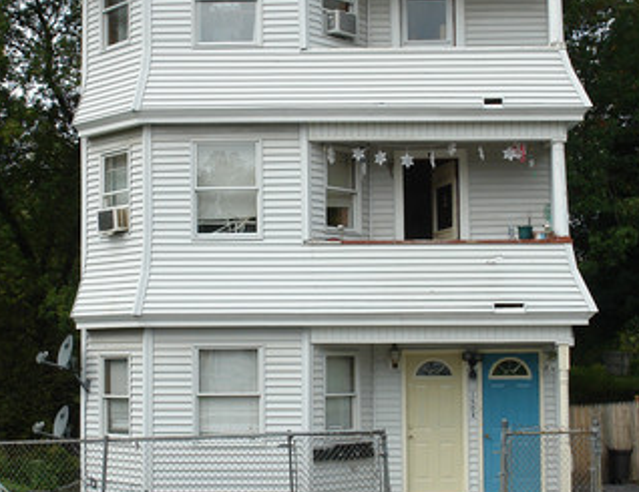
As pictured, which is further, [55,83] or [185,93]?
[55,83]

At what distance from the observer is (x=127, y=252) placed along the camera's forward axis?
69.2 ft

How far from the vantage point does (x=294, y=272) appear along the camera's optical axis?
2026 cm

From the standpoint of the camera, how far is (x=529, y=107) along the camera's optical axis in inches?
809

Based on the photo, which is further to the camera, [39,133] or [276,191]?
[39,133]

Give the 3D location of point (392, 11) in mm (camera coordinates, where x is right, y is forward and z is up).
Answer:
(1279, 22057, 4100)

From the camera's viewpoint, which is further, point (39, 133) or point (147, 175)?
point (39, 133)

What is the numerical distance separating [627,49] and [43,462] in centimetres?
1685

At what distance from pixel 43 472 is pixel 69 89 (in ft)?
36.4

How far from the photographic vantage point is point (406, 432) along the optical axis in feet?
68.6

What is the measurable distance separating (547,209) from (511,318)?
9.28 ft

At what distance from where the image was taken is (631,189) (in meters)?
32.8

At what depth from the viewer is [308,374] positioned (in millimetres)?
20080

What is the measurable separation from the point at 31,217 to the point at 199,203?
506 inches

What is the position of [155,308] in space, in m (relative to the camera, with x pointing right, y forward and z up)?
(-2.56, 20.13, -0.97)

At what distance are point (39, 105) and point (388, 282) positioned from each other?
1437 centimetres

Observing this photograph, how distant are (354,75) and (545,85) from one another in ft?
10.4

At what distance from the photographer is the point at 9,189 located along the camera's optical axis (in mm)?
32189

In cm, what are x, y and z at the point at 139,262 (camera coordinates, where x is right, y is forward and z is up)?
(-290, 2073, -25)

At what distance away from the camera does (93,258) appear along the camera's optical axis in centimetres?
2188

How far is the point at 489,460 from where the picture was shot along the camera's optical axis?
818 inches
